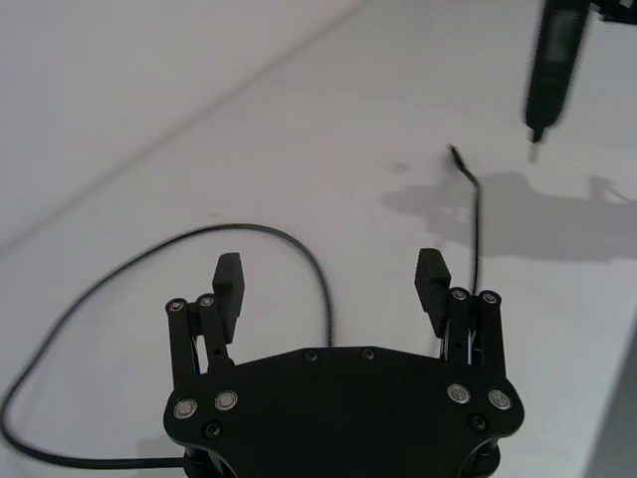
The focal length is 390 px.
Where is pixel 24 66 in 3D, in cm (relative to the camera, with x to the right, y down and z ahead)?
(-29.3, -16.5, 38.5)

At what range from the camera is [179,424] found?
4.12 inches

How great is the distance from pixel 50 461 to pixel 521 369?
35.0 centimetres

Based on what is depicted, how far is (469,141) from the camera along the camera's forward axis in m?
0.469

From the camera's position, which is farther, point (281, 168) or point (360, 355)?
point (281, 168)

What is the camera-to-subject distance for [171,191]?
0.492m

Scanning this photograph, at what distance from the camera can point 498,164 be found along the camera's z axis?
0.428m

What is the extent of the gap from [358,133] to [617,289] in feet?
1.100

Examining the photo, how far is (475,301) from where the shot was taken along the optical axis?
0.506 feet

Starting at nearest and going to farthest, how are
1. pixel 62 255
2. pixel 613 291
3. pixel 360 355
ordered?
pixel 360 355, pixel 613 291, pixel 62 255

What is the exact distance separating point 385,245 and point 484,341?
0.246 metres

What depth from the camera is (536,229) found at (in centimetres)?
35.6

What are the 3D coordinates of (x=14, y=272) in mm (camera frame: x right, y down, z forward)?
(-336, 43, 426)

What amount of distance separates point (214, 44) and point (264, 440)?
1.924 ft

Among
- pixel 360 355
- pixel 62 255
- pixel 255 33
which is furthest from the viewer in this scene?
pixel 255 33

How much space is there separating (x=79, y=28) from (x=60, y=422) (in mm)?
389

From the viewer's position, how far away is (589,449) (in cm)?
23.8

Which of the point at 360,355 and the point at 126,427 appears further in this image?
the point at 126,427

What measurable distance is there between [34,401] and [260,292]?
208 millimetres

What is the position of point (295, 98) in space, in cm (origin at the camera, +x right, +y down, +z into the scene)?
(-3.9, -20.9, 60.8)

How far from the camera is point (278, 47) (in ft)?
2.226

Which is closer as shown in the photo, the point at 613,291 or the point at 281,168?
the point at 613,291

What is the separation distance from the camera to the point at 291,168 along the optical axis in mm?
494
